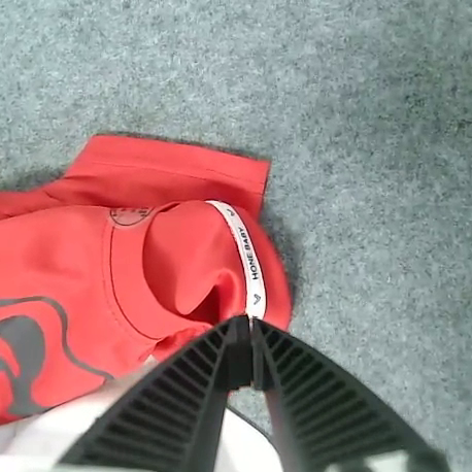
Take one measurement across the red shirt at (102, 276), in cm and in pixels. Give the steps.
Actual size ≈ 11.5 cm
Edges: (67, 171), (133, 369)
Size in pixels = √((133 − 67)² + (369 − 171)²) = 209 px
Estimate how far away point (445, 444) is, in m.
0.25
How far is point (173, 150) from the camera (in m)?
0.26
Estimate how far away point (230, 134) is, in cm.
25.7
